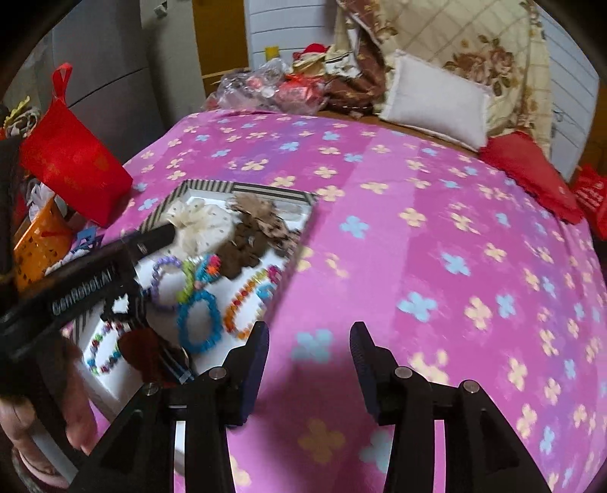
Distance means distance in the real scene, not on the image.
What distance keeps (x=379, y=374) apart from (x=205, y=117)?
2.711ft

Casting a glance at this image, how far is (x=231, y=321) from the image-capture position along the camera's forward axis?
8.64 inches

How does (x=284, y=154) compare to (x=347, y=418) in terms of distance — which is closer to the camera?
(x=347, y=418)

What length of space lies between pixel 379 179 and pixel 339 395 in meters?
0.338

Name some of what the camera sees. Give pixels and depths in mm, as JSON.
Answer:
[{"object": "pink flowered bedspread", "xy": [436, 242], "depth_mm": 282}]

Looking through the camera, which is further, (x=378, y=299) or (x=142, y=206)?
(x=142, y=206)

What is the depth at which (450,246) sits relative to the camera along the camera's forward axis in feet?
0.912

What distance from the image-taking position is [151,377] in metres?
0.161

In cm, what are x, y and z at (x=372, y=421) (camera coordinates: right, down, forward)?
(5.7, 13.2, 16.4)

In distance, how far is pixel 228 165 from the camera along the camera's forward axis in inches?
16.13

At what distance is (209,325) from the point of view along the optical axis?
0.717ft

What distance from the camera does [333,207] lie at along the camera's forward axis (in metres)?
0.322

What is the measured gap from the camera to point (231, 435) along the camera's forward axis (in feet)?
0.517

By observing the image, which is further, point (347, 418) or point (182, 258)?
point (182, 258)

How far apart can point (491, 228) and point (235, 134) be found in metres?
0.616

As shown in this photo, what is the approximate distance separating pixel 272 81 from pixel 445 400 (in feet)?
3.276

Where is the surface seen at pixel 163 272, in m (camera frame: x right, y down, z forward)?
(-0.181, 0.005, 0.259)

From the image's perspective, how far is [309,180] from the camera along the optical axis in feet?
1.197
